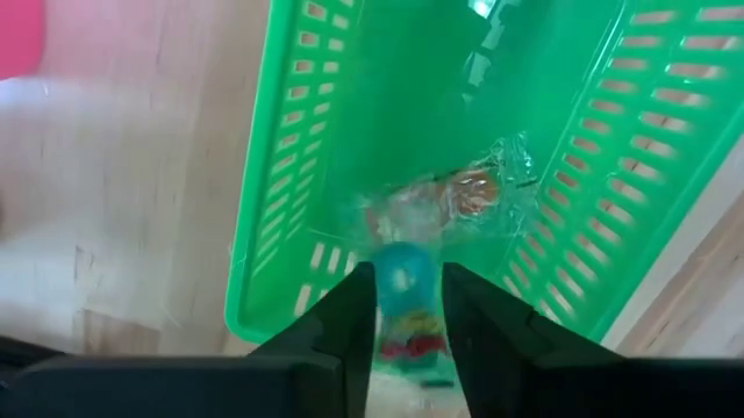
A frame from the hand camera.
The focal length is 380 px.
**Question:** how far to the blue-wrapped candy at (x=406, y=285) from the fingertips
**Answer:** About 0.005 m

